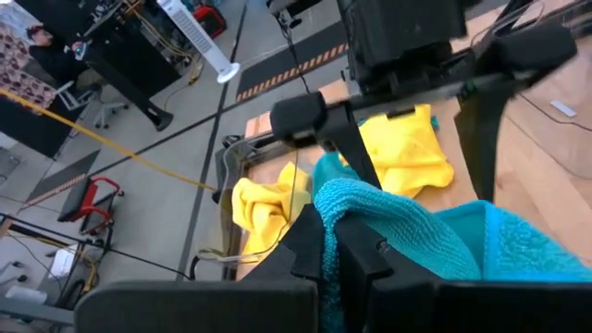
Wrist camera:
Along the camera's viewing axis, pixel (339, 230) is 0.08 m out.
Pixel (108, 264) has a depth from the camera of 2.47 m.
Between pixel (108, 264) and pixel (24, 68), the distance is 3.42 m.
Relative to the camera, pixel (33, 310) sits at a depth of 1.88 m.
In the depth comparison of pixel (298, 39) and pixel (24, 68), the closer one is pixel (298, 39).
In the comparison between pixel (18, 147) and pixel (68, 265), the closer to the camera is pixel (68, 265).
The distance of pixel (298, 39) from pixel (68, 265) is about 2.85 m.
